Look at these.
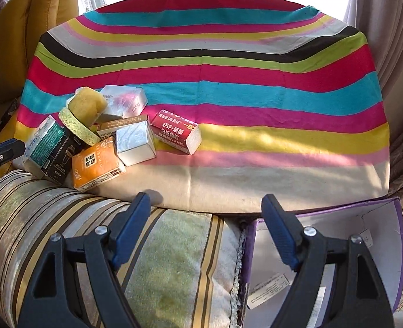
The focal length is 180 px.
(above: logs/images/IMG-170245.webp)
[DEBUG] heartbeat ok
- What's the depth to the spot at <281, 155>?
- 222 millimeters.
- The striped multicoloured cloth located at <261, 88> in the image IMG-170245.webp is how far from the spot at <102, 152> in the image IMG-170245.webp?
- 279 millimeters.
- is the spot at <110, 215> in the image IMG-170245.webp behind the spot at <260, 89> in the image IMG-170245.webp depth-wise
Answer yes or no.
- No.
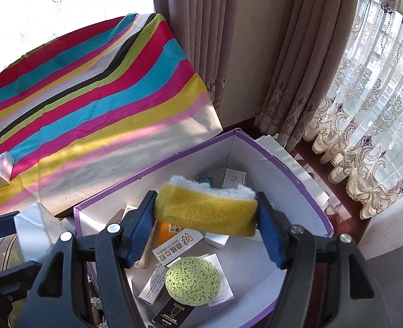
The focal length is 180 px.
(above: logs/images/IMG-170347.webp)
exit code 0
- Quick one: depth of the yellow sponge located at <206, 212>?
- 98 millimeters.
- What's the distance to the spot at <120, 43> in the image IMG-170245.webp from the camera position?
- 415 millimeters.
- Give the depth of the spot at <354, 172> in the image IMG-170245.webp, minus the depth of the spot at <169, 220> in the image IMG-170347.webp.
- 103 millimeters.
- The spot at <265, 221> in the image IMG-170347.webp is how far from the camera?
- 89 millimeters.
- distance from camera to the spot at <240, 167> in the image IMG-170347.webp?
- 340 millimeters.
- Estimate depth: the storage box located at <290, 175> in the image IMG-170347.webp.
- 250 millimeters.
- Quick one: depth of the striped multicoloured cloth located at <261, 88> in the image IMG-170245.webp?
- 288 millimeters.
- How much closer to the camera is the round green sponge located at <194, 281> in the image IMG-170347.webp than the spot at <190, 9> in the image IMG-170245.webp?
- 195 millimeters.
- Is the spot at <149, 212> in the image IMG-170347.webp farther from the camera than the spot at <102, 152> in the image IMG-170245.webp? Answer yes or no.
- No.
